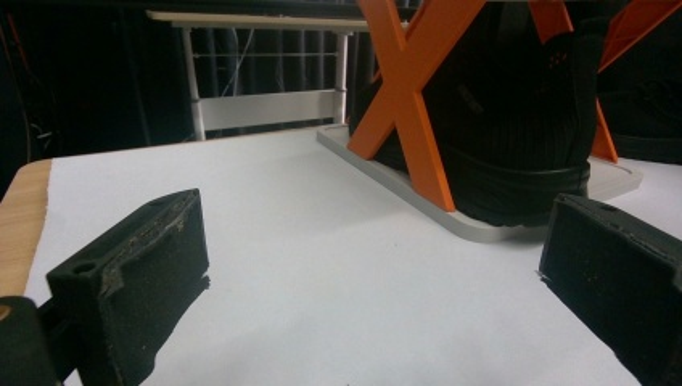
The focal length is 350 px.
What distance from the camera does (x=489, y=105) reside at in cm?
26.0

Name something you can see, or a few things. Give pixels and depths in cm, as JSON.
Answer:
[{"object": "orange cross brace", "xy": [414, 103], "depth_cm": 26.0}]

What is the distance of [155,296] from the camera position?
0.232 feet

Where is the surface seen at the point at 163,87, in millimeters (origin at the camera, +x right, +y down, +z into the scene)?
(-791, -471, 1544)

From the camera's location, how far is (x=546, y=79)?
0.734 feet

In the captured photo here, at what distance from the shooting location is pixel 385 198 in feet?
0.952

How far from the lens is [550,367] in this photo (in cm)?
15.1

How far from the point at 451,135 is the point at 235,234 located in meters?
0.172

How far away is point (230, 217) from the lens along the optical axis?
9.96 inches

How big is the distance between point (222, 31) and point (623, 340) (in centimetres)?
208.5

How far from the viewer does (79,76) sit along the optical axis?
1506 millimetres

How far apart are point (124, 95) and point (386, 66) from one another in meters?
1.520

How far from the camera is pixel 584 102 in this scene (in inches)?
8.16

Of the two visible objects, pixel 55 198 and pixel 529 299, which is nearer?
pixel 529 299

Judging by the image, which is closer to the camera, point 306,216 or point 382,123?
point 306,216

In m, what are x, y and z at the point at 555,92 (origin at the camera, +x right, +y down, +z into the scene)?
(0.135, -0.063, 0.217)

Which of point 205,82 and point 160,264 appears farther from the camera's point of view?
point 205,82

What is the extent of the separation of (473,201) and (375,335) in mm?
127
